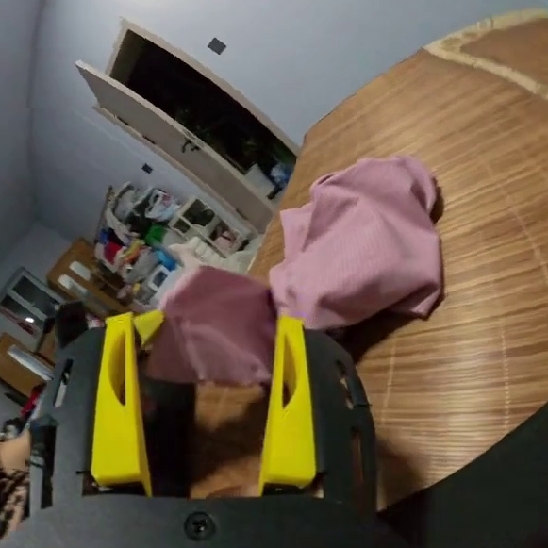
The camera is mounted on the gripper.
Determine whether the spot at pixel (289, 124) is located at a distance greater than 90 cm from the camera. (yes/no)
yes
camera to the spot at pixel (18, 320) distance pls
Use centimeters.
359.2 cm.
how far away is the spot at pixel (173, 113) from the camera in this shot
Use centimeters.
Looks like 291.4 cm.
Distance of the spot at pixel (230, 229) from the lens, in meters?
It's 3.177 m away.
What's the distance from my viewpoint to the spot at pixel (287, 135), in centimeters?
The depth is 222.0 cm.
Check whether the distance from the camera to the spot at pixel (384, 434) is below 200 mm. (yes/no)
no
